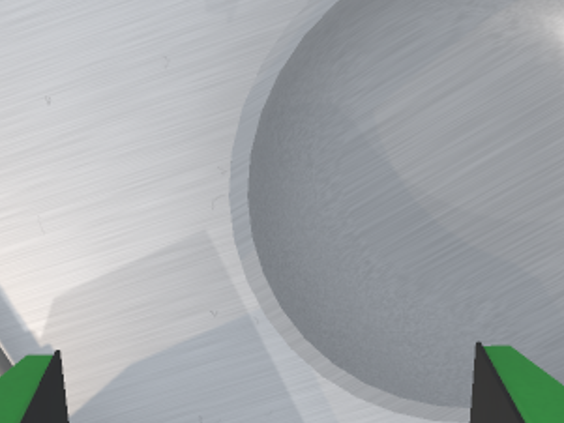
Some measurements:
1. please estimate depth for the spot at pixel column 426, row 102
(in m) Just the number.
0.139
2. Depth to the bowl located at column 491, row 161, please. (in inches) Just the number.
5.6
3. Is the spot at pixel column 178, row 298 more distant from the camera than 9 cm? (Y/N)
Y
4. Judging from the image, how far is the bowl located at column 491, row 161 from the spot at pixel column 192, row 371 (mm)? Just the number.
72
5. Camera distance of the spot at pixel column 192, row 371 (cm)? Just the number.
15.6
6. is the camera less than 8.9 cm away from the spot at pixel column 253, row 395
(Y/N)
N
